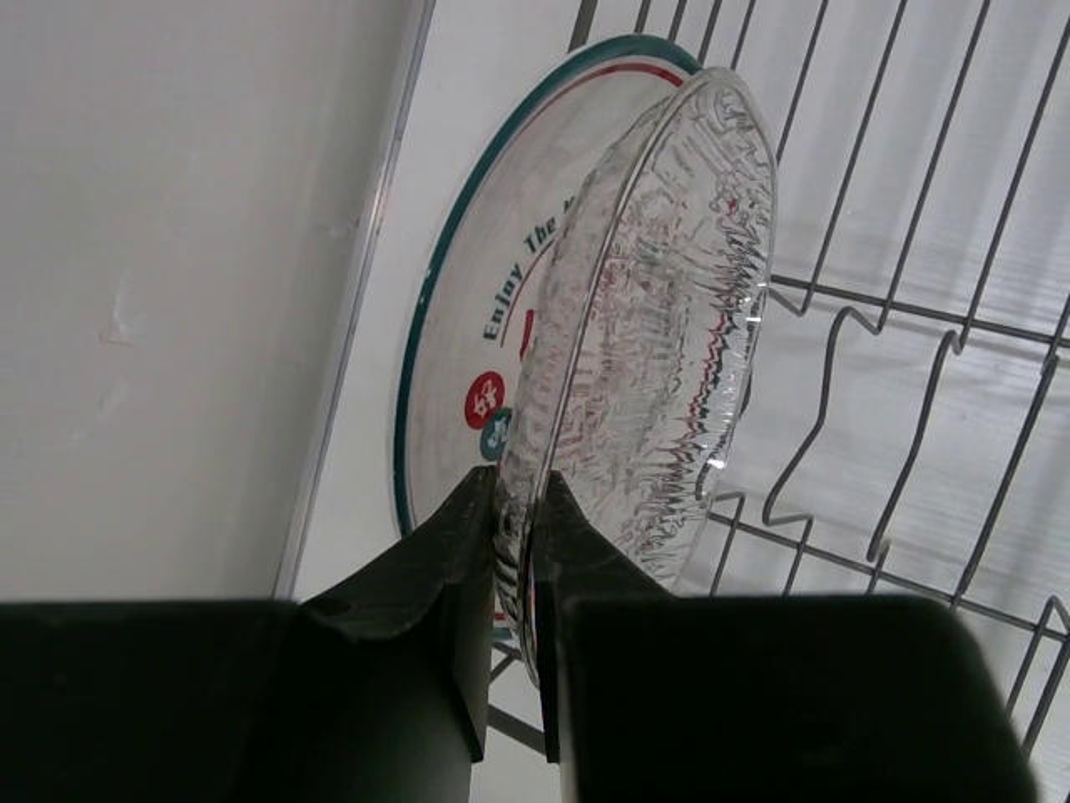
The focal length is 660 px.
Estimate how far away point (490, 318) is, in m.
0.189
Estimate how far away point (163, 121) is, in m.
0.297
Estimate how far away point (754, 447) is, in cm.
30.6
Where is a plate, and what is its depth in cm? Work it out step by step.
Position in the image: (473, 318)
Endpoints: (394, 492), (627, 36)
Size in the image = sqrt((627 - 394)^2 + (492 - 36)^2) = 512 px
Real size ≈ 12.9 cm
Distance = focal length * real size / size in the image = 660 * 12.9 / 512 = 16.6 cm
